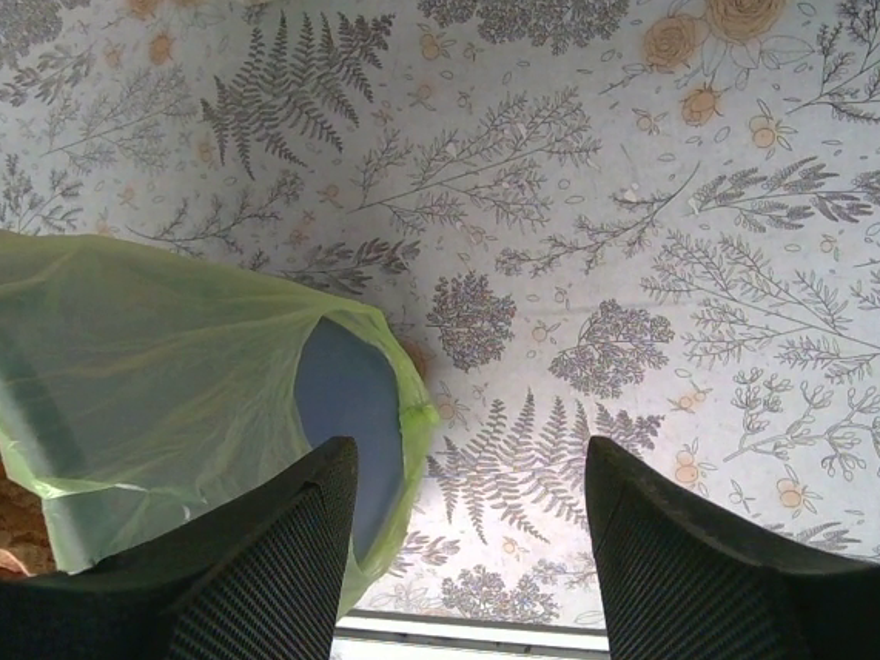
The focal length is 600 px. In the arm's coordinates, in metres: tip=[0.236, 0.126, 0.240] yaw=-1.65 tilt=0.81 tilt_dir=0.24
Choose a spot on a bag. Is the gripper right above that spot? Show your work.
Bag: pixel (142, 381)
Where the gripper would land: (587, 358)
Error right in the image ~ -0.098 m
Error up in the image ~ 0.014 m, after correcting for the viewing angle (in raw pixels, the point is below the landing spot)
Image right, in the arm's axes = (cos(yaw), sin(yaw)) = (cos(-1.65), sin(-1.65)) = (-0.079, -0.997)
Image up, in the arm's axes = (-sin(yaw), cos(yaw)) = (0.997, -0.079)
Move = error right * image right + error up * image up = -0.098 * (-0.079, -0.997) + 0.014 * (0.997, -0.079) = (0.022, 0.097) m
New position = tip + move = (0.236, 0.126) + (0.022, 0.097) = (0.258, 0.223) m
Distance to move = sqrt(0.022**2 + 0.097**2) = 0.099 m
Lined up (within 0.02 m)? 0.099 >= 0.02, so no
